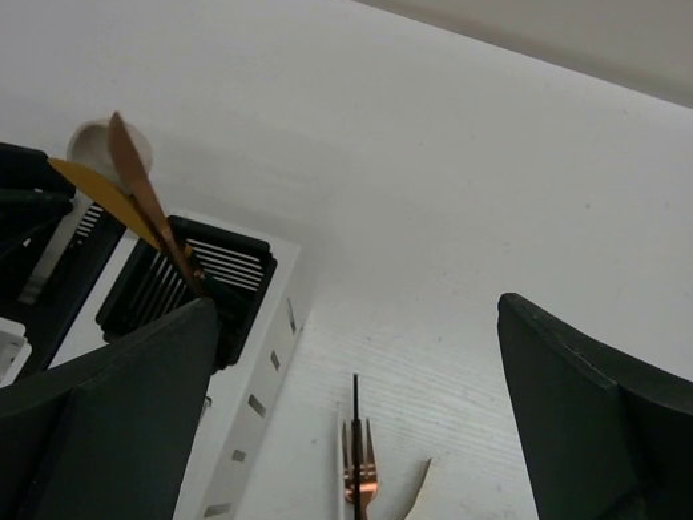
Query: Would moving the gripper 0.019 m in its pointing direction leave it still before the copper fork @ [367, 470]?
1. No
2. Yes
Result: 2
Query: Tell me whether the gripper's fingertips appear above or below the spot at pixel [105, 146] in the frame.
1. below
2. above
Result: 1
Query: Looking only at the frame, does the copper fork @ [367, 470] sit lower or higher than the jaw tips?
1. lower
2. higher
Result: 1
